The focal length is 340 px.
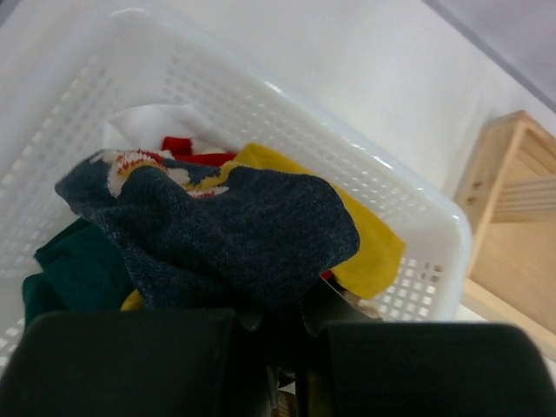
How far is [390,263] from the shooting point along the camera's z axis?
29.0cm

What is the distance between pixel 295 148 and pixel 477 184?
25.3cm

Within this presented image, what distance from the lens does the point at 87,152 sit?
0.263m

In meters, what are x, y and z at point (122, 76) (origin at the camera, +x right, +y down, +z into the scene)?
(-0.121, -0.101, 0.255)

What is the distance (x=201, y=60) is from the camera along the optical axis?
24.1cm

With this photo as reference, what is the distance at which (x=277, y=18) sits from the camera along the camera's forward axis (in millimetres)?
368

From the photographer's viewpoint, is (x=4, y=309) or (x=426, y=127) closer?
(x=4, y=309)

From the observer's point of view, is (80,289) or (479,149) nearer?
(80,289)

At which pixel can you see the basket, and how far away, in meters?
(408, 209), 0.308 meters

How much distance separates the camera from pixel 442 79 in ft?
1.438

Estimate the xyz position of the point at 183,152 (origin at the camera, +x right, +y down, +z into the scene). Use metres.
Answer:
(-0.086, -0.049, 0.295)

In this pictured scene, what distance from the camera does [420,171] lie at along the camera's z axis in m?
0.415

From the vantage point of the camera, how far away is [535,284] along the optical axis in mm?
460

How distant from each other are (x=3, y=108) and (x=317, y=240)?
8.25 inches

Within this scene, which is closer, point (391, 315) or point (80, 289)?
point (80, 289)

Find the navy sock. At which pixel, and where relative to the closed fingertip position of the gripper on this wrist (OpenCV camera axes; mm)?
(253,235), offset (-8, -12, -62)

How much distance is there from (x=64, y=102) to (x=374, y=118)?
1.023 feet

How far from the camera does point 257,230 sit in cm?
8.8

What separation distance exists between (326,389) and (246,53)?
1.223ft

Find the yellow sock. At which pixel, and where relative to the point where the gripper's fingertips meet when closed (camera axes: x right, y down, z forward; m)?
[373,252], offset (0.076, 0.017, 0.135)
